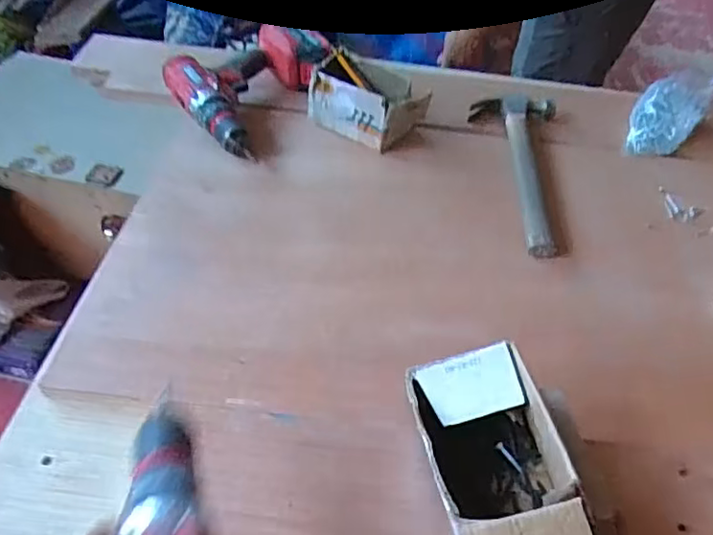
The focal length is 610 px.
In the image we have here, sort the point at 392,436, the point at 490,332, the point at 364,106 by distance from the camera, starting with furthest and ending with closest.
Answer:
the point at 364,106 → the point at 490,332 → the point at 392,436

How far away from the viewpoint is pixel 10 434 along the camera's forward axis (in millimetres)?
538

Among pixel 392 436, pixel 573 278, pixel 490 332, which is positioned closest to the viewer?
pixel 392 436

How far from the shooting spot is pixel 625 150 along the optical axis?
0.842 meters

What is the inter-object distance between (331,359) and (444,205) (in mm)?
246

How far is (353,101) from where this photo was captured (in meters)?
0.778

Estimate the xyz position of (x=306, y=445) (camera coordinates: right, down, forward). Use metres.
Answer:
(-0.043, 0.154, 0.529)

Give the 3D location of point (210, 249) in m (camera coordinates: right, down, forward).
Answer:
(-0.157, -0.019, 0.661)

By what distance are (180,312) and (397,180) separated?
310 mm

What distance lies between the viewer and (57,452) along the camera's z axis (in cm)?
53.6

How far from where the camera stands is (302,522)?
483 mm

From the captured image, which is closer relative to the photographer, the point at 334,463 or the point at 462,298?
the point at 334,463

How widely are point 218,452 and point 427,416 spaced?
17.8 centimetres

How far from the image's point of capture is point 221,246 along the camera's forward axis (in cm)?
66.5

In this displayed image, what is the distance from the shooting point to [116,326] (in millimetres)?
600

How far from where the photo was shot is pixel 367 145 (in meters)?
0.822

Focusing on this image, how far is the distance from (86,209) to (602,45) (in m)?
1.165

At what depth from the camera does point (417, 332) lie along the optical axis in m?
0.607

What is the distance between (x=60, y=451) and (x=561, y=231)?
56.8 cm

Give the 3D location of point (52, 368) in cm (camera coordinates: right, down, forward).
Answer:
(-27.9, 9.3, 57.1)

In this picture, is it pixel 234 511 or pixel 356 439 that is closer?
pixel 234 511

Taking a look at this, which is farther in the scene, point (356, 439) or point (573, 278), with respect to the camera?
point (573, 278)

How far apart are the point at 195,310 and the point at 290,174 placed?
230 millimetres
